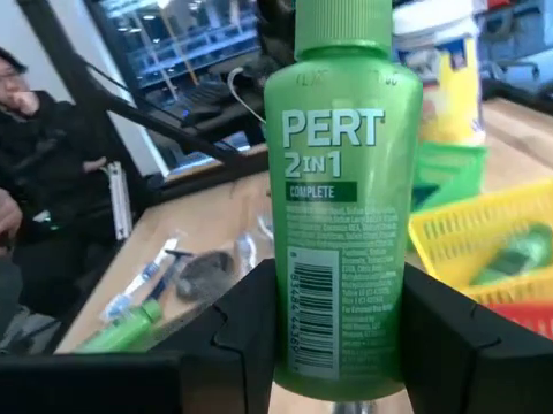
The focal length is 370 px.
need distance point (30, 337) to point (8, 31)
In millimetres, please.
3204 millimetres
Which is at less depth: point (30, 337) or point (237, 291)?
point (237, 291)
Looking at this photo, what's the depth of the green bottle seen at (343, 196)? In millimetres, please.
78 millimetres
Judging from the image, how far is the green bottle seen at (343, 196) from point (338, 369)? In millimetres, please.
39 millimetres
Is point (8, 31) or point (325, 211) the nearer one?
point (325, 211)
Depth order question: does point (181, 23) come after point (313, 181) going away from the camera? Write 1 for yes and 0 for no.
1
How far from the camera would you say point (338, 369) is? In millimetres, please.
83 millimetres
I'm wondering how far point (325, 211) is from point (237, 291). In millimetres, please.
26 millimetres
